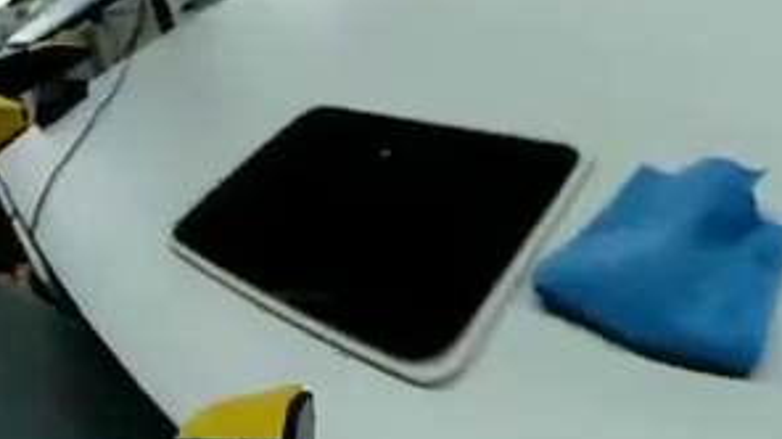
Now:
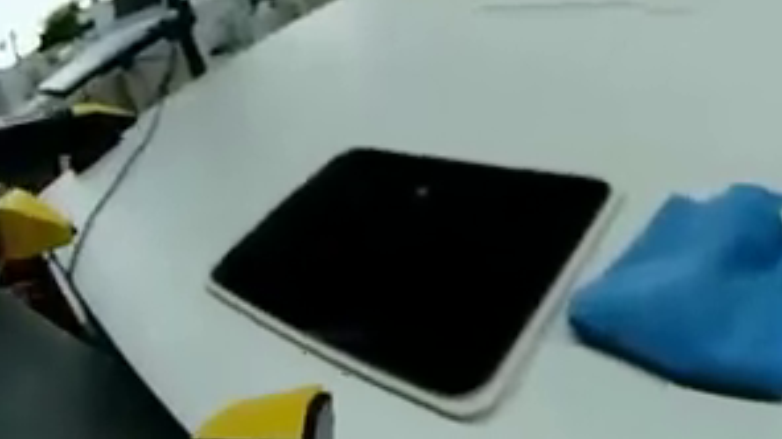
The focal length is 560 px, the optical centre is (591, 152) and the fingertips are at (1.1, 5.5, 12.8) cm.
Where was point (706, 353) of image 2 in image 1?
[674, 325]
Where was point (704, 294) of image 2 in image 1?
[672, 266]
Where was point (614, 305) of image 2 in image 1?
[580, 274]
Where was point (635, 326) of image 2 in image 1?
[601, 296]
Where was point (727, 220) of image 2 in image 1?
[698, 193]
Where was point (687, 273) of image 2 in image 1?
[656, 244]
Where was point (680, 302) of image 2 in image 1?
[647, 273]
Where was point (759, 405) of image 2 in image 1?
[726, 381]
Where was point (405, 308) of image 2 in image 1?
[369, 270]
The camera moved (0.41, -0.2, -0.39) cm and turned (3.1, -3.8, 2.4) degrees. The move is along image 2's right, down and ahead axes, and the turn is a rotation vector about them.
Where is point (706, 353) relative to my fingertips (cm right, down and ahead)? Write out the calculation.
In image 1: (674, 325)
Lens distortion: too large to triangulate
Estimated depth ≈ 19.9 cm
Right of the camera ≈ 4.3 cm
Down from the camera ≈ 7.6 cm
Offset = (right, down, depth) − fingertips = (4.3, 7.6, 19.9) − (1.1, 5.5, 12.8) = (3.2, 2.1, 7.1) cm
If I closed now, would that point be between the fingertips? no
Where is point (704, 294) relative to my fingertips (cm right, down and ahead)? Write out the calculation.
In image 1: (672, 266)
Lens distortion: too large to triangulate
Estimated depth ≈ 21.6 cm
Right of the camera ≈ 4.5 cm
Down from the camera ≈ 5.7 cm
Offset = (right, down, depth) − fingertips = (4.5, 5.7, 21.6) − (1.1, 5.5, 12.8) = (3.4, 0.2, 8.8) cm
If I closed now, would that point be between the fingertips? no
